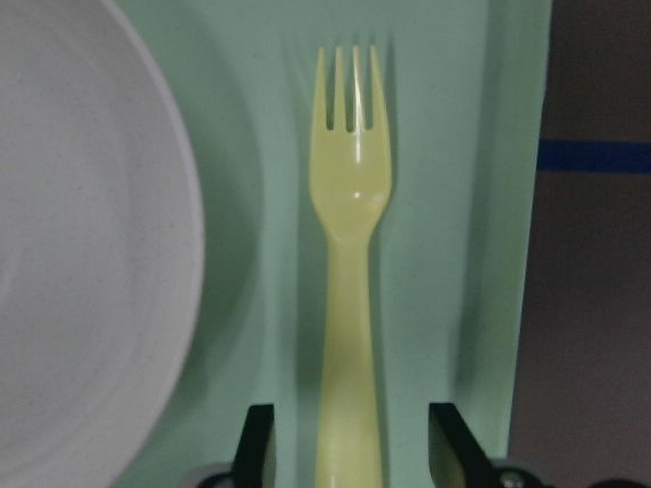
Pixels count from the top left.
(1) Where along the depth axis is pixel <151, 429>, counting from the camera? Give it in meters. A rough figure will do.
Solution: 0.17 m.
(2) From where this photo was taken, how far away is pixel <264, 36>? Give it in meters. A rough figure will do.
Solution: 0.18 m.
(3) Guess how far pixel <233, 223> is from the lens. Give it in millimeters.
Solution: 181 mm.
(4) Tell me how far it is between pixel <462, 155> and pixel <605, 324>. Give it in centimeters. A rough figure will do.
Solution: 8 cm.
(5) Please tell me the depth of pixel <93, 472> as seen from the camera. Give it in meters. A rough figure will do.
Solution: 0.17 m.
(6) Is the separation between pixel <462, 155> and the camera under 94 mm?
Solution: No.
